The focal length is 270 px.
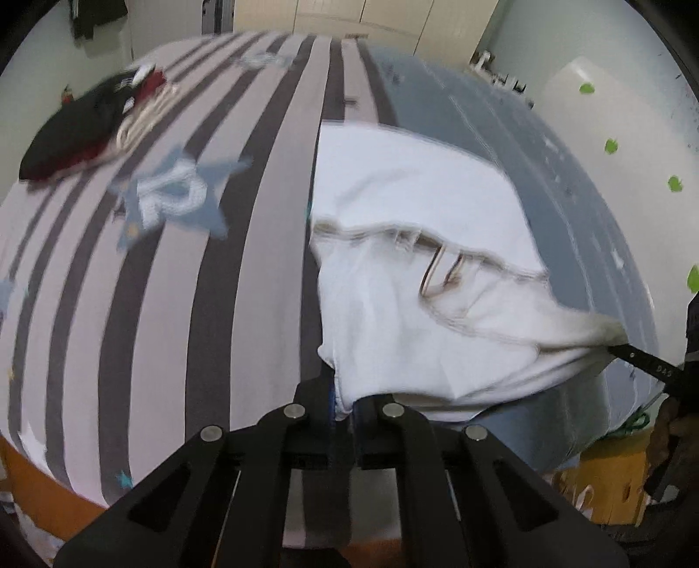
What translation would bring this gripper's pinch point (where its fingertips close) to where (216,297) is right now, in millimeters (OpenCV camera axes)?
(-124, -25, 108)

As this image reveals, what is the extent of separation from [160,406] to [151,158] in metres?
0.365

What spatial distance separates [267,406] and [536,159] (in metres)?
0.924

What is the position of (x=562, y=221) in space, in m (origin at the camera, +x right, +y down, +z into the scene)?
(0.524, -0.158, 0.473)

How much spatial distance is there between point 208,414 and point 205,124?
450 mm

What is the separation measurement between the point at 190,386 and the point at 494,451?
9.13 inches

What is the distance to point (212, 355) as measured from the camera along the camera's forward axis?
21.5 cm

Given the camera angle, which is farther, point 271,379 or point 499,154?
point 499,154

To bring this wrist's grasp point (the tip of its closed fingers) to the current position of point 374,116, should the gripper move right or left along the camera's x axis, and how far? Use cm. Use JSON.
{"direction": "right", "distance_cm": 5.9}

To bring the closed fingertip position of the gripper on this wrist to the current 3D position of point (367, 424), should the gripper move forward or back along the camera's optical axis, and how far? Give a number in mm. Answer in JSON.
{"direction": "back", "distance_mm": 57}

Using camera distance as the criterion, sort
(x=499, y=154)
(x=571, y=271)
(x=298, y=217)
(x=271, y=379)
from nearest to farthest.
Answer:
(x=271, y=379) < (x=298, y=217) < (x=571, y=271) < (x=499, y=154)

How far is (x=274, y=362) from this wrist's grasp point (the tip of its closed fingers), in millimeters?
115

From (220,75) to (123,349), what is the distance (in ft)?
2.225

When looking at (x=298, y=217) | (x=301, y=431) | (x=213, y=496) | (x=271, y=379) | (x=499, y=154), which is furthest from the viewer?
(x=499, y=154)

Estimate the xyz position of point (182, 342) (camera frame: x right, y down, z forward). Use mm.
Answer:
(-150, 51, 212)

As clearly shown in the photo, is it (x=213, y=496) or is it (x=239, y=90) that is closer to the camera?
(x=213, y=496)

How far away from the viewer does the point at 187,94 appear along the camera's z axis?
41.5 cm

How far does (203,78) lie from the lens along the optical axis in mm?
461

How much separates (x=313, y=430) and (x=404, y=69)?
3.451 ft

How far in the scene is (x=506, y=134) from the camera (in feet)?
2.049

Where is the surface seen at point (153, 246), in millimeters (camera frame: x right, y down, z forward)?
(-218, -46, 247)

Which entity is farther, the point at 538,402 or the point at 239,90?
the point at 239,90

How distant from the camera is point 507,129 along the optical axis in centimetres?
65.9

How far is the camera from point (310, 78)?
0.507 meters

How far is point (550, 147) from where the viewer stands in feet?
2.472

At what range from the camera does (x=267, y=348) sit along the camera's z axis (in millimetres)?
227

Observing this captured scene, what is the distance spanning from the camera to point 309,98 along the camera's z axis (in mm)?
447
